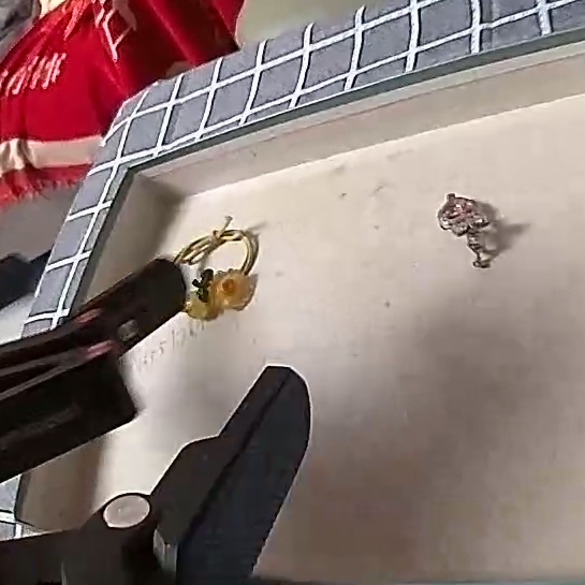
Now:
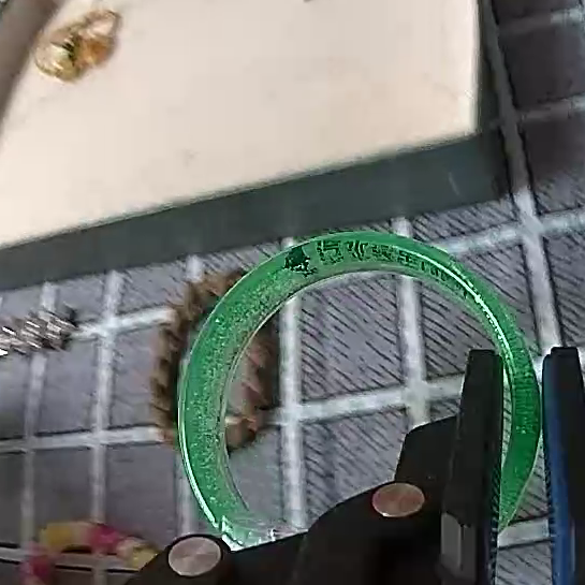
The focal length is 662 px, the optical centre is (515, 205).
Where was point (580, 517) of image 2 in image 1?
on the gripper
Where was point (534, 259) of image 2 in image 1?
out of view
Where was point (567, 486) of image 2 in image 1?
on the gripper
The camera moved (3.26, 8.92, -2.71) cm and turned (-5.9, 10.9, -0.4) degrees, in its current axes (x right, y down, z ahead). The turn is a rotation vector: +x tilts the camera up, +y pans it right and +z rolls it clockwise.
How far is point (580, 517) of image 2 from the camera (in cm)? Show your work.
In image 1: it moves with the camera, so can't triangulate
Depth ≈ 7.3 cm
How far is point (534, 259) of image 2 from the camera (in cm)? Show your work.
In image 1: out of view, so can't triangulate
Depth ≈ 19.4 cm
